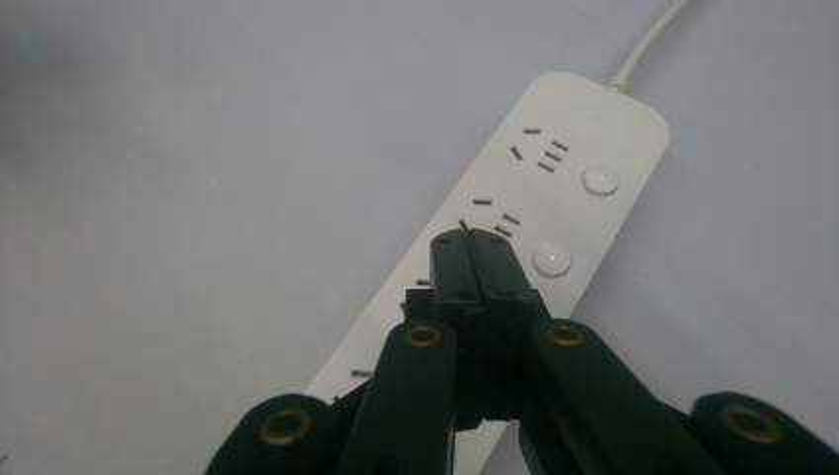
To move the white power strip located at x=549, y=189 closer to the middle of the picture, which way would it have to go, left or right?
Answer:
Left
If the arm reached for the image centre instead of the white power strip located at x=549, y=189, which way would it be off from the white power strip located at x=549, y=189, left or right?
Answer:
Left
